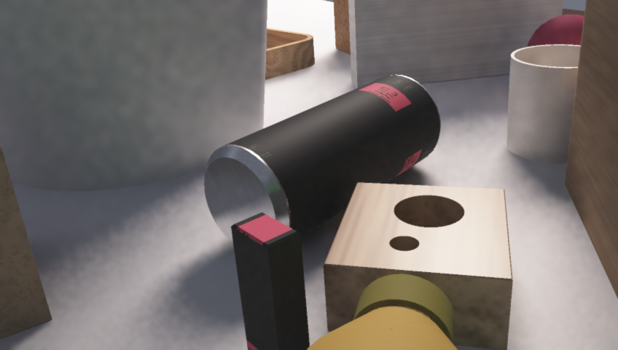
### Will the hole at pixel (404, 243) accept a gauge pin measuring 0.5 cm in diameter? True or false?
True.

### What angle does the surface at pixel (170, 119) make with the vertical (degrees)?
8

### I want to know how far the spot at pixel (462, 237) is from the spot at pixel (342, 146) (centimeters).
7.7

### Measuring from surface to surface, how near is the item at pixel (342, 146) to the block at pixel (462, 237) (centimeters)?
0.6

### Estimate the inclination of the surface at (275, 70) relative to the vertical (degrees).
0

